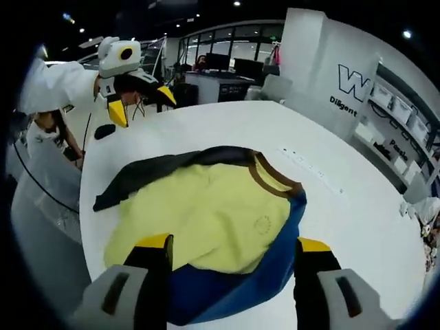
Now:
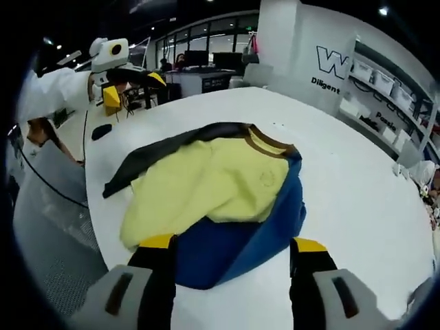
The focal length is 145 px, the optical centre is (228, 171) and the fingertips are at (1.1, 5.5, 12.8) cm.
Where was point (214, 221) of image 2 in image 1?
[198, 267]
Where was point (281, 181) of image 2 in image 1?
[277, 230]
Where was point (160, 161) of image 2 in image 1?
[152, 184]
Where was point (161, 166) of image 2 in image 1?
[153, 190]
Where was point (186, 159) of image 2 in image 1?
[180, 185]
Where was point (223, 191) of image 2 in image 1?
[213, 232]
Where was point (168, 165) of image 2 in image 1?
[160, 189]
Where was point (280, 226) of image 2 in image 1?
[265, 281]
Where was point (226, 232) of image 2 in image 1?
[208, 278]
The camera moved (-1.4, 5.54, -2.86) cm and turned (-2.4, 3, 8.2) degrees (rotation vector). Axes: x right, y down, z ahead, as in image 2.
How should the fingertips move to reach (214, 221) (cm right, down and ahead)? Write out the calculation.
In image 1: (198, 267)
Lens distortion: too large to triangulate
Depth: about 18.8 cm
Right of the camera: about -1.8 cm
Down from the camera: about 6.7 cm
From the fingertips = (right, down, depth) - fingertips = (-1.8, 6.7, 18.8) - (1.1, 5.5, 12.8) = (-2.9, 1.2, 6.0) cm
Between the fingers? no
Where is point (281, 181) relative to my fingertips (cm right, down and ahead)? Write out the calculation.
In image 1: (277, 230)
Lens distortion: too large to triangulate
Depth: about 26.4 cm
Right of the camera: about 10.2 cm
Down from the camera: about 2.0 cm
From the fingertips = (right, down, depth) - fingertips = (10.2, 2.0, 26.4) - (1.1, 5.5, 12.8) = (9.1, -3.5, 13.6) cm
Between the fingers? no
